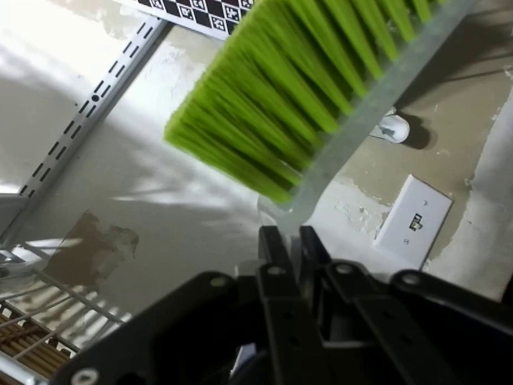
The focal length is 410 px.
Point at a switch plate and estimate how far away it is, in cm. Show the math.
Position in the image: (408, 233)
Endpoints: (395, 259), (432, 187)
Apparent size = √((432 - 395)² + (259 - 187)²) = 81 px
Physical size ≈ 11.1 cm
Distance from the camera = focal length × physical size / apparent size = 410 × 11.1 / 81 = 56.2 cm
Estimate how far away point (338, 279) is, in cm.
12.1
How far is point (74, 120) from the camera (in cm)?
51.4
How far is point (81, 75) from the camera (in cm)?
53.0
